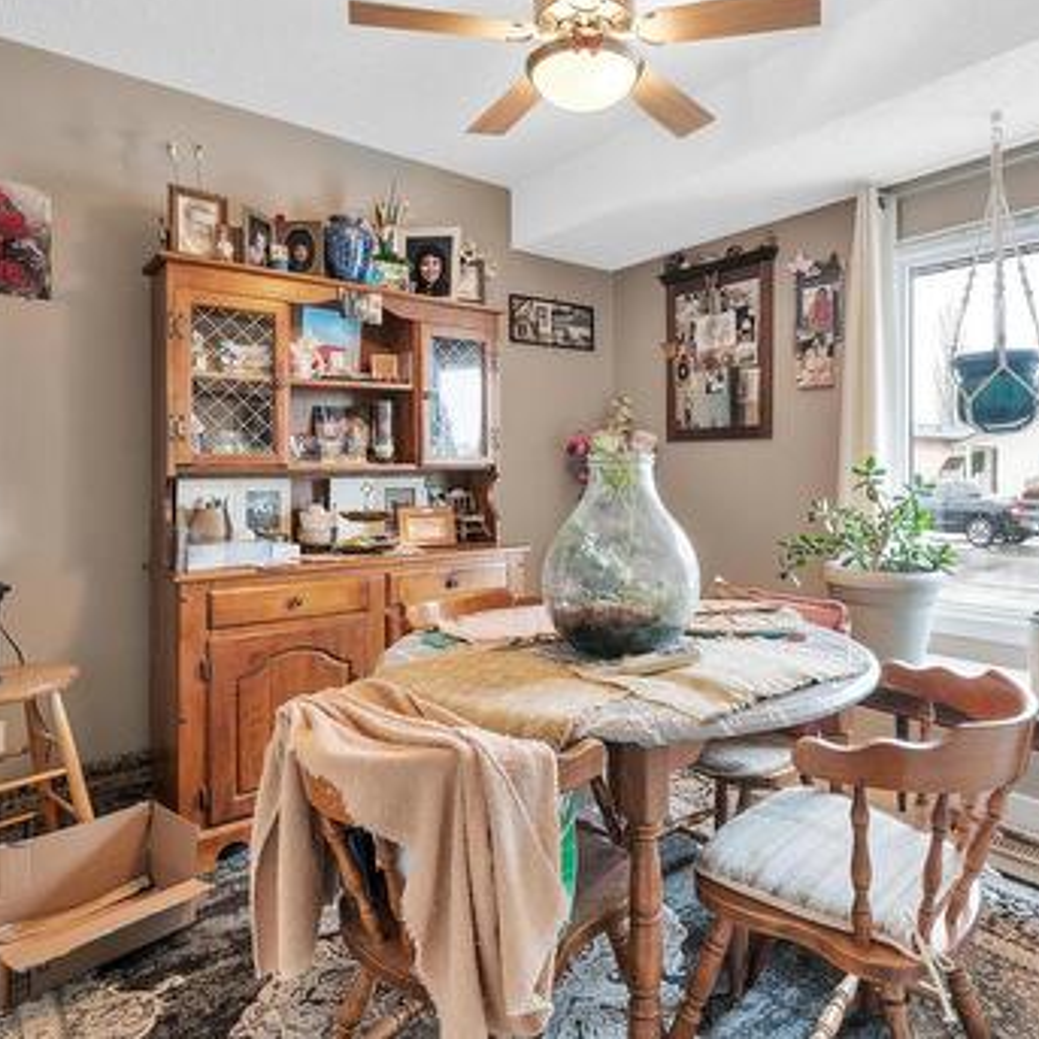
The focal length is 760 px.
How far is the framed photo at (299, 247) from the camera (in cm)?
275.4
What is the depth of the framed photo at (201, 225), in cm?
248.4
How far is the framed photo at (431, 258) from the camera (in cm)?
305.5
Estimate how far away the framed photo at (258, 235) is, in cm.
264.6
